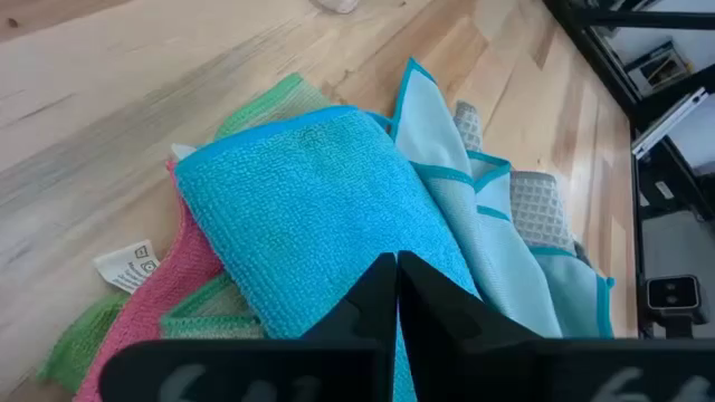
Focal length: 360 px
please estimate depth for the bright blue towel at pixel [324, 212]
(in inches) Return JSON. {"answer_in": 5.7}
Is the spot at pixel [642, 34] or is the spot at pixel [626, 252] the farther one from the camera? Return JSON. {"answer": "spot at pixel [642, 34]"}
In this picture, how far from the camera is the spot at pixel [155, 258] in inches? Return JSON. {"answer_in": 6.0}
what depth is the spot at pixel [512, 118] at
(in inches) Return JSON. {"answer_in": 14.9}
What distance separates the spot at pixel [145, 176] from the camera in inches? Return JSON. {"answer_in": 6.3}
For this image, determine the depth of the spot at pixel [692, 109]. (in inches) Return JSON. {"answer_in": 23.4}
